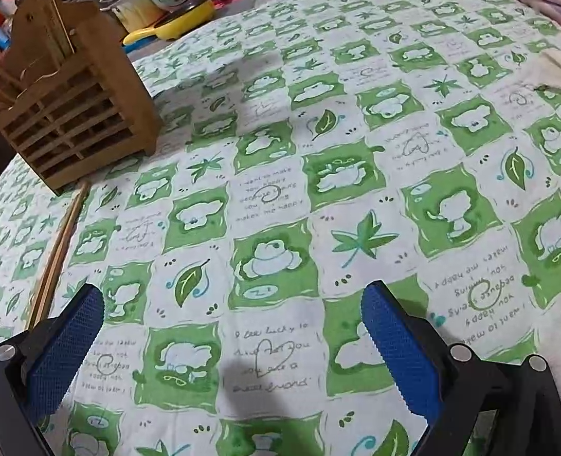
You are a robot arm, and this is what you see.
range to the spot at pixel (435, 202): 143mm
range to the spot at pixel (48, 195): 292mm
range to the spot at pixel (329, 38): 288mm
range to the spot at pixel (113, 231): 210mm
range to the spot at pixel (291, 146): 202mm
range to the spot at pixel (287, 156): 197mm
